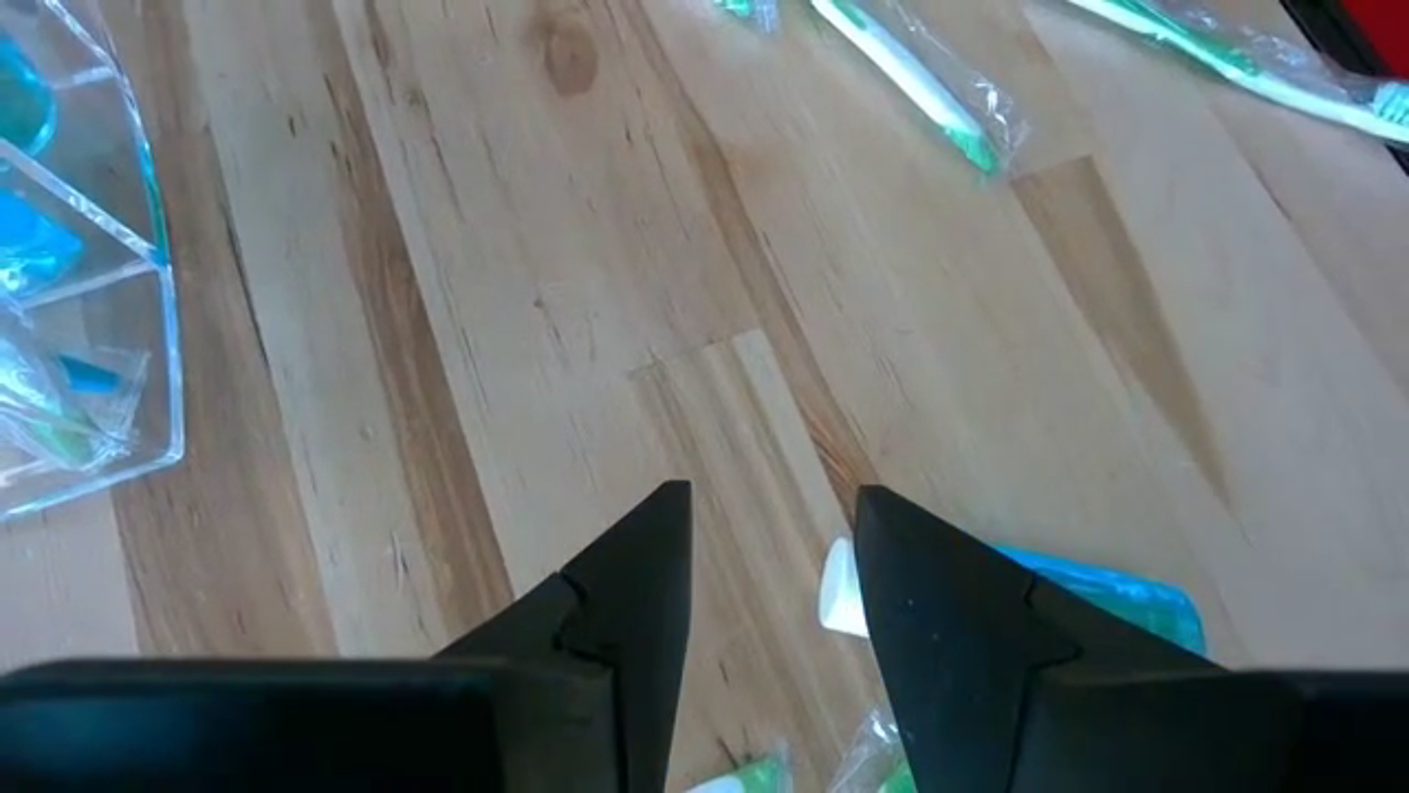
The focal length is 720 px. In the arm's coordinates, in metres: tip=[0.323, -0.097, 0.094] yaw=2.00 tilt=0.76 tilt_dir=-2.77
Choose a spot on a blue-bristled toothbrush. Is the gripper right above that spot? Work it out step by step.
Blue-bristled toothbrush: at (1372, 111)
Going straight down, the gripper lands at: (734, 605)
Error right in the image ≈ 0.216 m
Error up in the image ≈ 0.159 m
Image right, in the arm's axes = (cos(yaw), sin(yaw)) = (cos(2.00), sin(2.00)) = (-0.416, 0.909)
Image up, in the arm's axes = (-sin(yaw), cos(yaw)) = (-0.909, -0.416)
Move = error right × image right + error up × image up = 0.216 × (-0.416, 0.909) + 0.159 × (-0.909, -0.416) = (-0.234, 0.130) m
Goal = tip + move = (0.323, -0.097) + (-0.234, 0.130) = (0.089, 0.033) m
Length of the move = √((-0.234)² + 0.130²) = 0.268 m
Lined up (within 0.02 m)? 0.268 ≥ 0.02, so no
